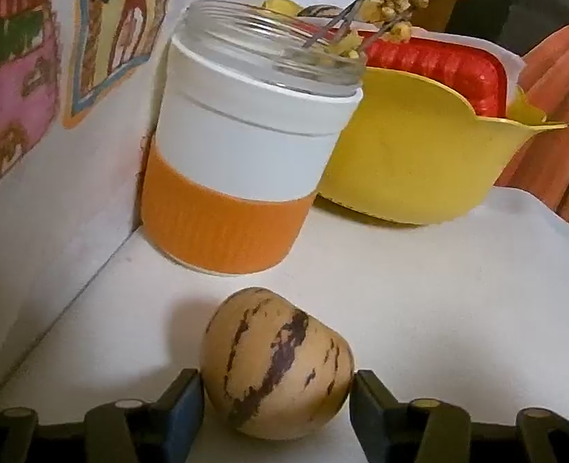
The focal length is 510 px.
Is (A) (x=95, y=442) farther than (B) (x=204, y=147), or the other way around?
(B) (x=204, y=147)

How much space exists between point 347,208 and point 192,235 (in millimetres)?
137

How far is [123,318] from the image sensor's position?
7.34 inches

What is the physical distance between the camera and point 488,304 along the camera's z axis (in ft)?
0.914

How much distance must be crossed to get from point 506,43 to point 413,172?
0.460m

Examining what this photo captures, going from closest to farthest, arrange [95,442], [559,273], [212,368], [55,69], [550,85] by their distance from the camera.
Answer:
[95,442] → [55,69] → [212,368] → [559,273] → [550,85]

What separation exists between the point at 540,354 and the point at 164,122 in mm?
227

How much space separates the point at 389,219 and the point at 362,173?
0.145 feet

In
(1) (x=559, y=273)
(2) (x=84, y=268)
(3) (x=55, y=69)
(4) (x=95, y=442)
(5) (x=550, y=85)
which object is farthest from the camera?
(5) (x=550, y=85)

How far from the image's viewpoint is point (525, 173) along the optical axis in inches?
27.16

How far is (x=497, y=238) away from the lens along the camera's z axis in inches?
14.25

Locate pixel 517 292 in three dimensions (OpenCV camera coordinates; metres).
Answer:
(0.149, 0.038, 0.302)

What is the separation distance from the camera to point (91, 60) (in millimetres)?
127

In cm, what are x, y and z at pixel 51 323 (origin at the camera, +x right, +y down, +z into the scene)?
(-8.4, 3.2, 16.8)

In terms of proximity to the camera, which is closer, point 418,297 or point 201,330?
point 201,330

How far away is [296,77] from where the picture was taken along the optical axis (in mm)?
190

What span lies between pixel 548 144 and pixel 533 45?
147mm

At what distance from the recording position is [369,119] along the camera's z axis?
253 millimetres

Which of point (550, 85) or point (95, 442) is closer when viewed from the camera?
point (95, 442)

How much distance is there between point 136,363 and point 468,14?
0.614m

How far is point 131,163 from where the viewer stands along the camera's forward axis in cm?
21.1

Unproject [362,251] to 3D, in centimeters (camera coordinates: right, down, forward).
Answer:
(4.5, 1.1, 28.8)

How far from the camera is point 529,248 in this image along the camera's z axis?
0.367 m
